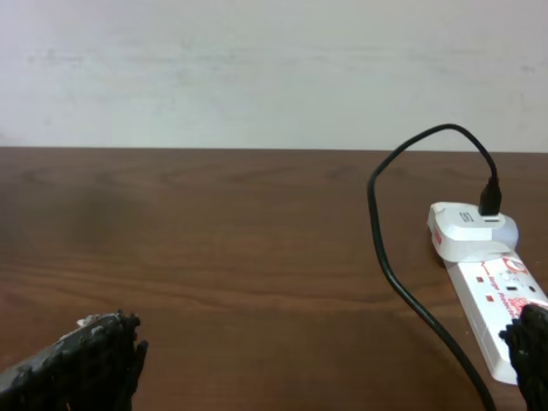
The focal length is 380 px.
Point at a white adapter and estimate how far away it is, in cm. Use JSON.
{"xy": [474, 239], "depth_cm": 32.8}
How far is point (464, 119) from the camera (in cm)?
58.8
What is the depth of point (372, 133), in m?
0.606
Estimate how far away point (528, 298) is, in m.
0.303
